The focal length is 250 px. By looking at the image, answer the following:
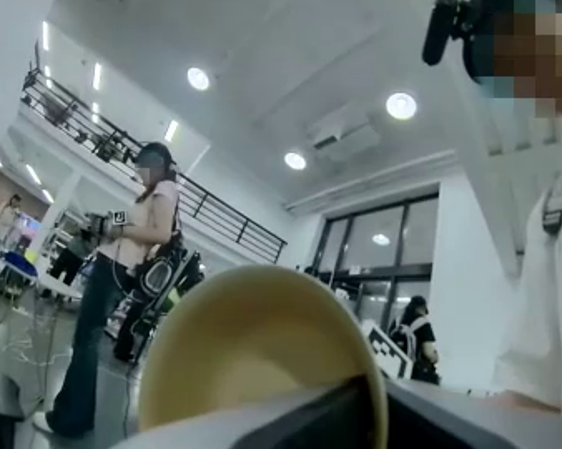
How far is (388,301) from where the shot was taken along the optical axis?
161.47 inches

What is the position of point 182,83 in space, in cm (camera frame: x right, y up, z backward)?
(-258.8, 346.8, -613.6)

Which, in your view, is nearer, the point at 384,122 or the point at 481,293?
the point at 481,293

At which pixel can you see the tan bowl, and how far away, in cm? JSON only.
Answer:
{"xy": [238, 353], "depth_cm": 13.7}

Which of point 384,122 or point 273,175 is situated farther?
point 273,175

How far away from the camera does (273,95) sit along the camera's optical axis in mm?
5746

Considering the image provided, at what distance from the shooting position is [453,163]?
4089mm

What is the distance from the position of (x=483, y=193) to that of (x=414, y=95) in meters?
3.477

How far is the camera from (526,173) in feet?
4.864

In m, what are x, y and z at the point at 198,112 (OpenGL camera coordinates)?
(-2.207, 2.882, -6.557)

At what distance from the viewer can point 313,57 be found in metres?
4.665

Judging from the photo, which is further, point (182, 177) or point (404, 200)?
point (182, 177)

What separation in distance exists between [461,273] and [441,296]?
0.475m

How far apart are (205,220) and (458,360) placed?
5.964m

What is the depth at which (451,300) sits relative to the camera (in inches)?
114.75

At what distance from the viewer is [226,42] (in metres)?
5.039

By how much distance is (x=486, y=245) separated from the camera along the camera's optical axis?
9.496 ft

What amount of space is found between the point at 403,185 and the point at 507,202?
10.514 ft
